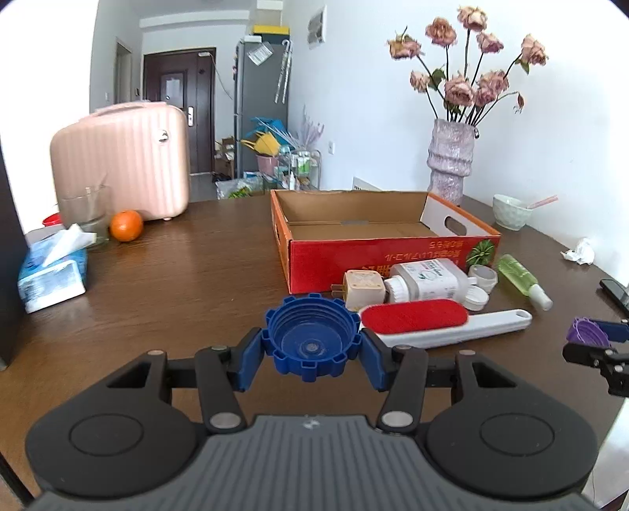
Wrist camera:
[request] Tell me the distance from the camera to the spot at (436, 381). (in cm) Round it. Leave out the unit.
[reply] 9
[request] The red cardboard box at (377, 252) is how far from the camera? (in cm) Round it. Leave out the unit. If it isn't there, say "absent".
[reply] 35
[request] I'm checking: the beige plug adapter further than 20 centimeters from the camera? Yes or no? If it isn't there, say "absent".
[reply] yes
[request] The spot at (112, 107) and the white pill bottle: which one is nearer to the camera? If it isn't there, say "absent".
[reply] white pill bottle
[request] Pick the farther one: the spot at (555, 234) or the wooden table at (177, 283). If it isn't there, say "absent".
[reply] spot at (555, 234)
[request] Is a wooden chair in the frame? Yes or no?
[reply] no
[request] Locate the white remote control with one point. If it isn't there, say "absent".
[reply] absent
